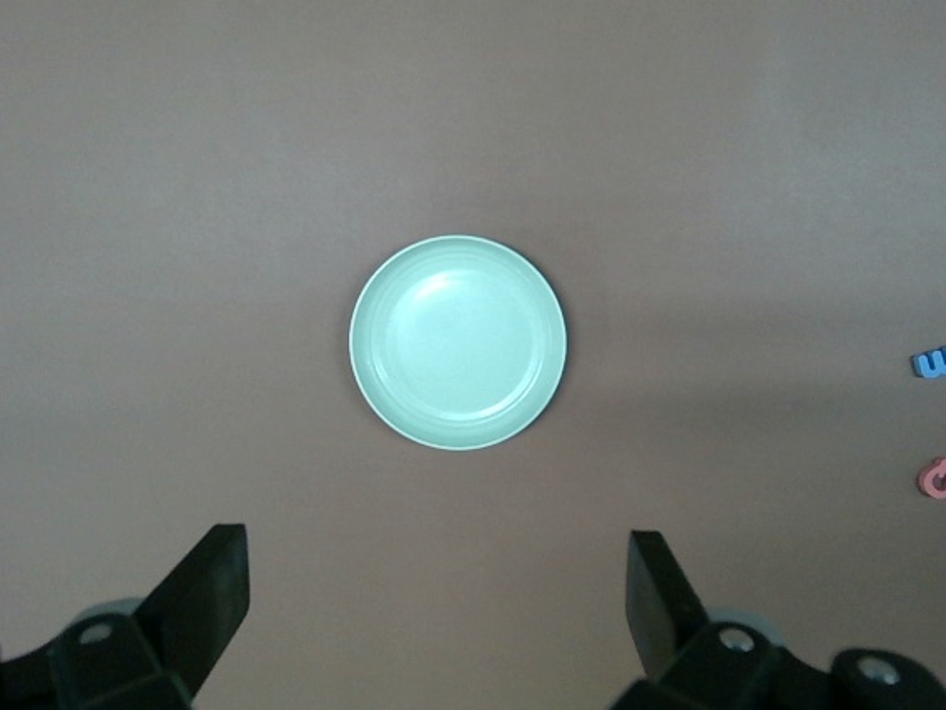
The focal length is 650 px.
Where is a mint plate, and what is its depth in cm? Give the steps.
Pixel: (459, 343)
Opposite edges: (380, 266), (534, 420)
Span in pixels = √((534 - 380)² + (420 - 266)²) = 218 px
Actual span ≈ 20.2 cm
Distance from the camera = focal length × actual span / span in pixels = 650 × 20.2 / 218 = 60.2 cm
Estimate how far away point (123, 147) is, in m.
0.612
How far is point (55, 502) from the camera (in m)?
0.648
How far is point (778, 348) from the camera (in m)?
0.612
